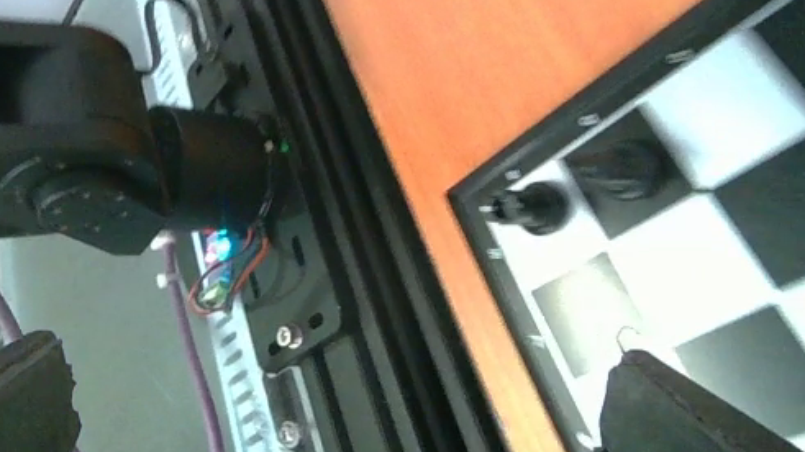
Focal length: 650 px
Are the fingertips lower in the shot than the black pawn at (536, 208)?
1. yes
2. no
1.
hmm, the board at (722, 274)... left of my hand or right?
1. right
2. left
1.
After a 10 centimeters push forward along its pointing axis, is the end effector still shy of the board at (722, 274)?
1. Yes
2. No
2.
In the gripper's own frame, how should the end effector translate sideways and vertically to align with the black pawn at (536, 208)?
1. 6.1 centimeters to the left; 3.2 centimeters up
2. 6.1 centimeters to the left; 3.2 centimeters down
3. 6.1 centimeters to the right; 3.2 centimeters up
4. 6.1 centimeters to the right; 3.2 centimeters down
4.
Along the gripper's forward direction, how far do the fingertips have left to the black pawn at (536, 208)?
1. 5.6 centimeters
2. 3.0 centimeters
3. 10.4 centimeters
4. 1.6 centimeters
3.
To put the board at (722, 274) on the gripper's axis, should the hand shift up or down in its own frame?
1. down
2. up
1.
